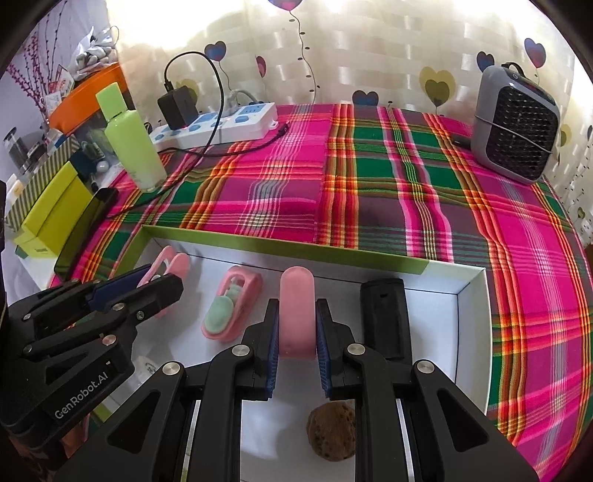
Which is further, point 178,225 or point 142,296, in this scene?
point 178,225

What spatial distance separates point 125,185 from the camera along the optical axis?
0.28 metres

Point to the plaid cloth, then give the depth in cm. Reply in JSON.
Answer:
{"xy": [408, 185], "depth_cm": 18.2}

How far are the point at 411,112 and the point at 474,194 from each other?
0.19 meters

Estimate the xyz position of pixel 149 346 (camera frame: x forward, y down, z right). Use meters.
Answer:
(0.133, 0.072, -0.108)

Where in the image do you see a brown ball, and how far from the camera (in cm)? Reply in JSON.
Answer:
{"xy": [332, 426], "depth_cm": 7.6}

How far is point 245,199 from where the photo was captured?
0.660ft

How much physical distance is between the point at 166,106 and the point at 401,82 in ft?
1.26

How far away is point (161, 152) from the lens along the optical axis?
0.30m

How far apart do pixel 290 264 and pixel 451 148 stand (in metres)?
0.25

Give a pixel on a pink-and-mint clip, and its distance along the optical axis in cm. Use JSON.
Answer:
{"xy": [232, 308], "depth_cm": 12.0}

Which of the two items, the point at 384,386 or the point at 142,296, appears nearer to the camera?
the point at 384,386

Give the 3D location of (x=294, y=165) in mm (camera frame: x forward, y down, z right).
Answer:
(221, -84, 0)

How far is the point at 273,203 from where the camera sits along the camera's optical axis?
0.19m

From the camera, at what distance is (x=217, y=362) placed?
0.228 feet

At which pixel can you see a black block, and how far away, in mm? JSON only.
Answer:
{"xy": [384, 319], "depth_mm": 105}

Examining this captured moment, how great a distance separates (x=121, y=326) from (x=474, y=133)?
1.144 feet

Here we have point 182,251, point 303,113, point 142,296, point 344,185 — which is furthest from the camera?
point 303,113

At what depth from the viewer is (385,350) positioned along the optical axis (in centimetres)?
9.5

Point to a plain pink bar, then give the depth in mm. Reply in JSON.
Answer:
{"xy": [297, 312], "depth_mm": 106}

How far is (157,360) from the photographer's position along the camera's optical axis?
126 mm

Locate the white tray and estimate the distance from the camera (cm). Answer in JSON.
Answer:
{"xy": [469, 334], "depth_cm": 9.4}

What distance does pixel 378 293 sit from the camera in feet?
0.37
